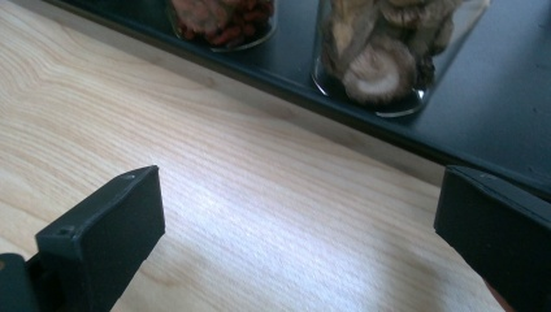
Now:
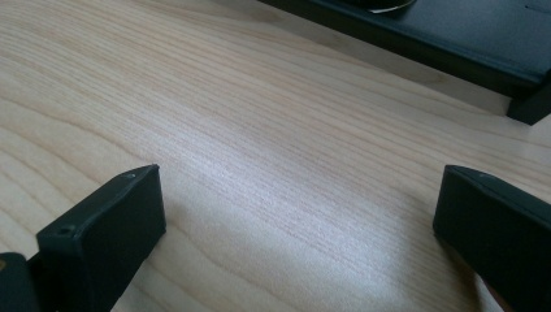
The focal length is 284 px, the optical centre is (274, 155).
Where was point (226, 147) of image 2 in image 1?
[248, 266]
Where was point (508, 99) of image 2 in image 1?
hidden
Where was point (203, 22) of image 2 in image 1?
[219, 119]
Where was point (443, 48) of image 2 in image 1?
[464, 159]
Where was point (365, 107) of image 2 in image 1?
[388, 215]
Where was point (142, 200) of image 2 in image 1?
on the gripper
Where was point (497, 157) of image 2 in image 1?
hidden
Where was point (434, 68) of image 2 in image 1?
hidden
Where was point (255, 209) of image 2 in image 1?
out of view
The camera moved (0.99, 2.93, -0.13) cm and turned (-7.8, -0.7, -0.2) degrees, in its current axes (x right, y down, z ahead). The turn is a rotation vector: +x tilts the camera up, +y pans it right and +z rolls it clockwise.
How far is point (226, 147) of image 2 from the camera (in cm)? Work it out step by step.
In image 1: (248, 266)
Lens distortion: small
Without the rotation = (248, 266) rotated by (7.8, 0.7, 0.2) degrees = (252, 223)
Disparity in y = 223 − 147 = 76 px
Pixels from centre = 223 − 155 = 68 px
Depth = (focal length × move down − pixels from centre × move ahead) ÷ disparity = (284 × 2.93 − 68 × (-0.13)) ÷ 76 = (832.12 − (-8.84)) ÷ 76 = 840.96 ÷ 76 = 11.1 cm
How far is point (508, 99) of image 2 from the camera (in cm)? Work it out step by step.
In image 1: hidden, so can't triangulate
Estimated depth ≈ 12.0 cm
